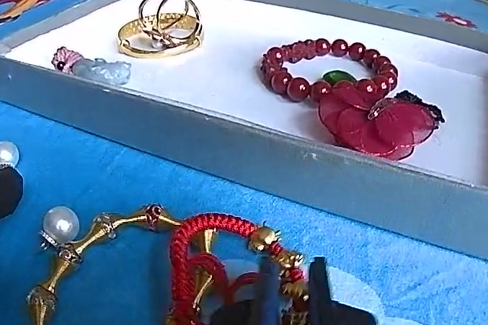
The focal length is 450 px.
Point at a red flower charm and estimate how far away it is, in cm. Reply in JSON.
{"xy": [377, 125], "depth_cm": 18.0}
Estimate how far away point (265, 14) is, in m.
0.31
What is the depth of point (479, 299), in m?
0.14
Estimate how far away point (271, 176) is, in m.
0.17
